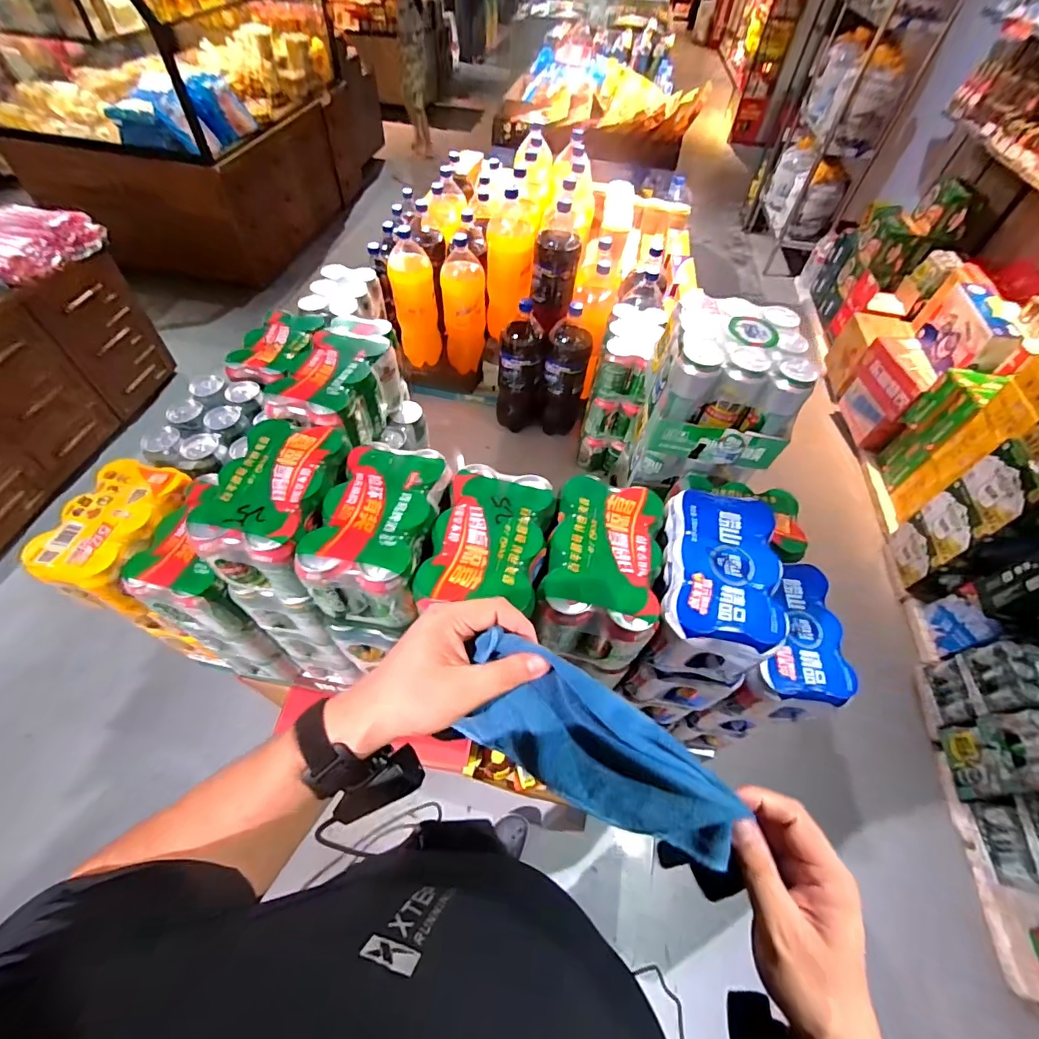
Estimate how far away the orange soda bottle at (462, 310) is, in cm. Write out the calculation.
Opposite edges: (464, 231), (472, 390)
True span ≈ 40.8 cm
Span in the image = √((472 - 464)² + (390 - 231)²) = 159 px
Focal length ≈ 470 px
Distance from the camera = focal length × true span / span in the image = 470 × 40.8 / 159 = 120.6 cm
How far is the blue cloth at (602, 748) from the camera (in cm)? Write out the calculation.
Opposite edges: (473, 641), (749, 817)
True span ≈ 25.6 cm
Span in the image = √((749 - 473)² + (817 - 641)²) = 327 px
Distance from the camera = focal length × true span / span in the image = 470 × 25.6 / 327 = 36.8 cm
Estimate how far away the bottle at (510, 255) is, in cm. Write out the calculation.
Opposite edges: (509, 187), (508, 325)
True span ≈ 33.2 cm
Span in the image = √((509 - 508)² + (325 - 187)²) = 138 px
Distance from the camera = focal length × true span / span in the image = 470 × 33.2 / 138 = 113.1 cm
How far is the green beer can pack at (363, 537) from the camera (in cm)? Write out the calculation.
Opposite edges: (387, 448), (343, 622)
True span ≈ 21.9 cm
Span in the image = √((387 - 343)² + (622 - 448)²) = 179 px
Distance from the camera = focal length × true span / span in the image = 470 × 21.9 / 179 = 57.5 cm
